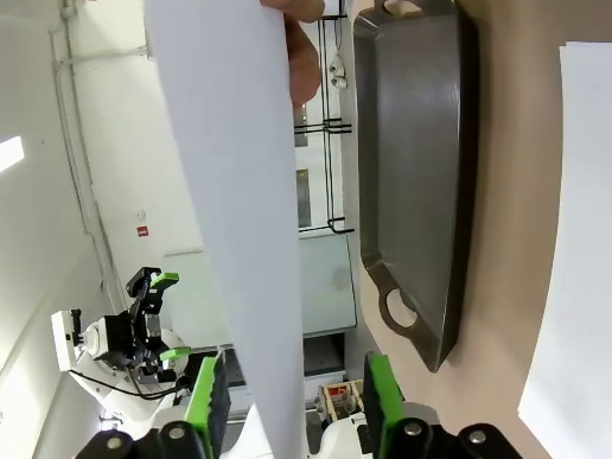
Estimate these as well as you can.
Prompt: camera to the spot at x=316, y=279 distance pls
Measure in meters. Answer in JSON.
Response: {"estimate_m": 4.87}

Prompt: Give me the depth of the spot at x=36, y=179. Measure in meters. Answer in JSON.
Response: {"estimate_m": 2.92}

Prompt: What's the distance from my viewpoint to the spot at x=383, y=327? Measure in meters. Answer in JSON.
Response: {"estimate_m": 0.71}

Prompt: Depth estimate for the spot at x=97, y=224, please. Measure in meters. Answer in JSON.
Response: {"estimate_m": 4.15}

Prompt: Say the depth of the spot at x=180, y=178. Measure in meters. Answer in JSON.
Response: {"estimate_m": 4.17}

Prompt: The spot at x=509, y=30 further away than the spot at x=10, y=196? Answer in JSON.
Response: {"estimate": false}

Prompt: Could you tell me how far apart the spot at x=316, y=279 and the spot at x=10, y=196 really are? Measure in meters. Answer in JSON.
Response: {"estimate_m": 3.33}

